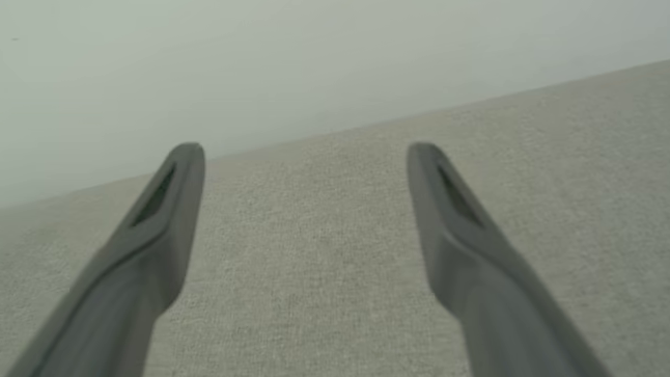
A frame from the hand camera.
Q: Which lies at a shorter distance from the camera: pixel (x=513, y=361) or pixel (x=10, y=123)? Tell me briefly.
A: From the camera's viewpoint, the closer of pixel (x=513, y=361) and pixel (x=10, y=123) is pixel (x=513, y=361).
